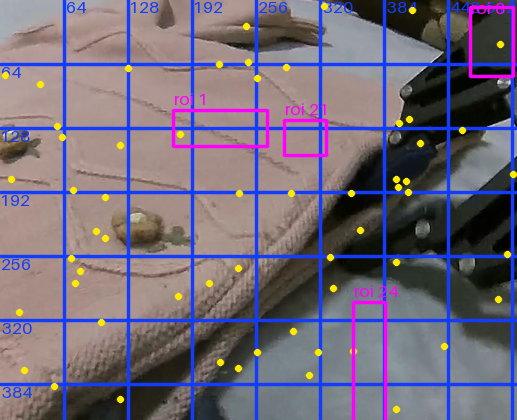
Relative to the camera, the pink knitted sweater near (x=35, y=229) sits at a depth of 0.224 m.
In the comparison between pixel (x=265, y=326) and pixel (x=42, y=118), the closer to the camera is pixel (x=265, y=326).
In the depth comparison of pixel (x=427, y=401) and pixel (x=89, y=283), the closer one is pixel (x=427, y=401).
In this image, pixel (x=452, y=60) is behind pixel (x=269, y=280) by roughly 0.035 m.
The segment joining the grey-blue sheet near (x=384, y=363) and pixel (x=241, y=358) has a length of 0.057 m.
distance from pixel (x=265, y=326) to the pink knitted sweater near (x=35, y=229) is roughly 0.123 m
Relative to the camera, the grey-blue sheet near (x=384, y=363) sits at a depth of 0.182 m.
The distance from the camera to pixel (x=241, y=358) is 0.178 m.
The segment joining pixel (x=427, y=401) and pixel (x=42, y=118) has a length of 0.300 m.
